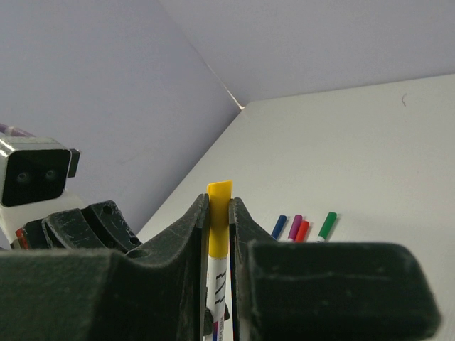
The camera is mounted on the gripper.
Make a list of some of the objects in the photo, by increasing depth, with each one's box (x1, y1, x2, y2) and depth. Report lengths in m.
green marker: [317, 212, 337, 242]; 0.396 m
red marker: [295, 220, 309, 242]; 0.412 m
purple marker: [288, 215, 303, 242]; 0.427 m

